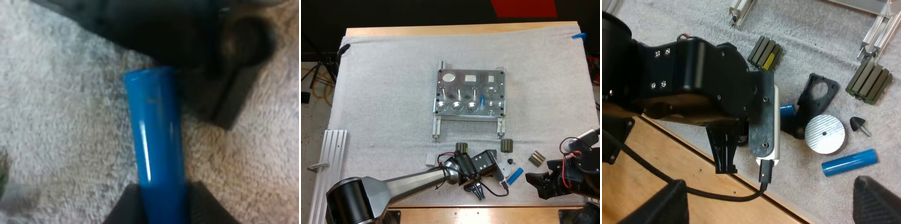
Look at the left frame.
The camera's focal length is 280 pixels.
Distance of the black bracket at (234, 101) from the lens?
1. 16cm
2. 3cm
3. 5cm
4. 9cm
4.
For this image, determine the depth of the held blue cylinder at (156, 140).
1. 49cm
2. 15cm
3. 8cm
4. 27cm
3.
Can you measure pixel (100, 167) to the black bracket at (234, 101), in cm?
6cm
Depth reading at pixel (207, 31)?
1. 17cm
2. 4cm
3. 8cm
3.
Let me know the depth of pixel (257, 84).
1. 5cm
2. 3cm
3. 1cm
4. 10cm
4.
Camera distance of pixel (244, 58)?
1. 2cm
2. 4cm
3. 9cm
3.
